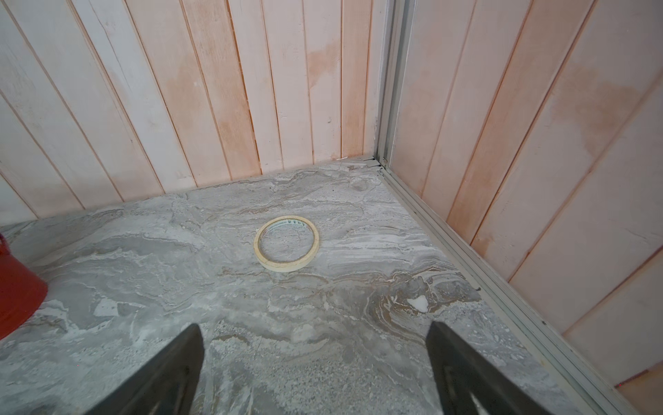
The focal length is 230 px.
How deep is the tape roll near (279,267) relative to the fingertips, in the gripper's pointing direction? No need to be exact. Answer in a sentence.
The gripper's remaining advance to be level with the tape roll near (279,267) is 172mm.
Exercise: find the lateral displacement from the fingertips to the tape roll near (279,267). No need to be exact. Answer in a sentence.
Lining my fingers up with the tape roll near (279,267) takes a sideways move of 52mm to the left.
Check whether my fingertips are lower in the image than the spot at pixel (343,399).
No.
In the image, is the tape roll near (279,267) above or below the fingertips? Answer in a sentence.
In the image, the tape roll near (279,267) is above the fingertips.
